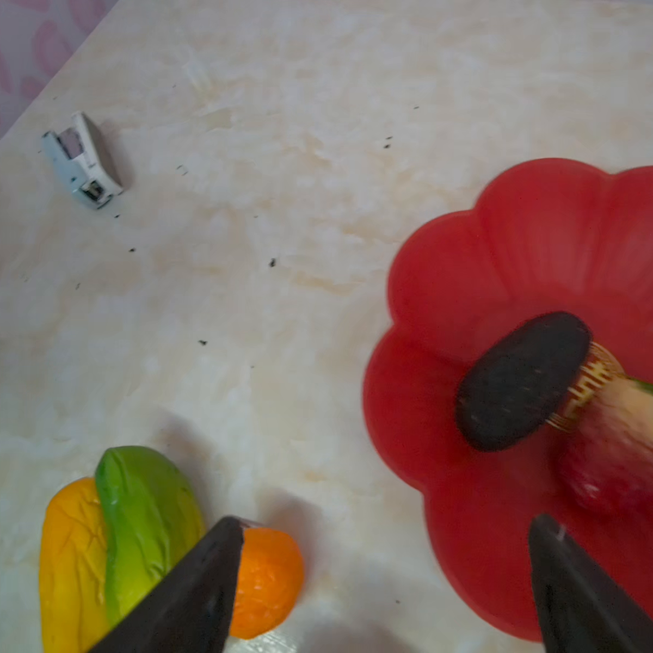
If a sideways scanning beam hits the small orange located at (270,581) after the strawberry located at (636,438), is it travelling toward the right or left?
Left
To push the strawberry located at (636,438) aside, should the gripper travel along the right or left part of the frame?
Right
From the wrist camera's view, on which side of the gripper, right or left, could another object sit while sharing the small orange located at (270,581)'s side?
Left
